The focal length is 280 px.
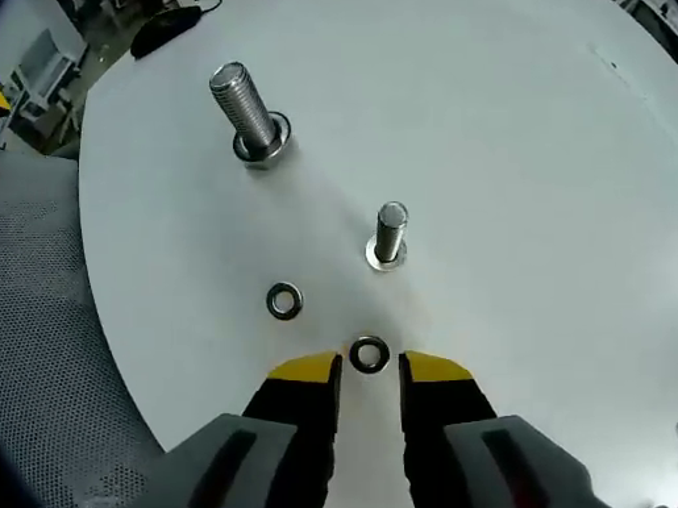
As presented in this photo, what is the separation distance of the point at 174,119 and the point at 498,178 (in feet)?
0.832

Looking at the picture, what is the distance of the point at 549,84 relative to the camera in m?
0.148

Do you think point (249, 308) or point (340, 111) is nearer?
point (249, 308)

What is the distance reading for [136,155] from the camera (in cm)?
18.6

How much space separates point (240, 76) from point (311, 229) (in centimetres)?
8.6

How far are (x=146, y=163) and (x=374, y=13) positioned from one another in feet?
0.818

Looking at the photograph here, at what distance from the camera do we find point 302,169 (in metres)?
0.156

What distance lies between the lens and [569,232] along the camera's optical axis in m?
0.125

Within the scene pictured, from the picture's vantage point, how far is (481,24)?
0.172 metres

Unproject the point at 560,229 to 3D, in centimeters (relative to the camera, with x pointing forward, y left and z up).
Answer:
(12.6, -13.2, 1.2)

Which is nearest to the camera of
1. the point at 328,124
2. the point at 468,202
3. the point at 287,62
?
the point at 468,202

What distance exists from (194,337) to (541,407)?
20.5 centimetres

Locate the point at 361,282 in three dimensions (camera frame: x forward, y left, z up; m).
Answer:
(0.137, -0.011, -0.014)

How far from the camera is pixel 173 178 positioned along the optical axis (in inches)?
6.73

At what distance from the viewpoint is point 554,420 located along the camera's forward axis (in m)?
0.102

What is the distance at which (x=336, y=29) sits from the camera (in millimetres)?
187

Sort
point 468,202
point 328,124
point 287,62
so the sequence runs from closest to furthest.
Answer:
point 468,202
point 328,124
point 287,62

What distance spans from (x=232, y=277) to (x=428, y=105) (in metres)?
0.162

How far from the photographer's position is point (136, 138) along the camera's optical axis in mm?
192

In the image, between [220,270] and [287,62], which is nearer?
[220,270]

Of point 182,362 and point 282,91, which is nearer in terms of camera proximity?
point 182,362

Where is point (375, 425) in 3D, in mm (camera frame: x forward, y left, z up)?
(120, -17, -88)

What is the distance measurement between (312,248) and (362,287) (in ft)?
0.109
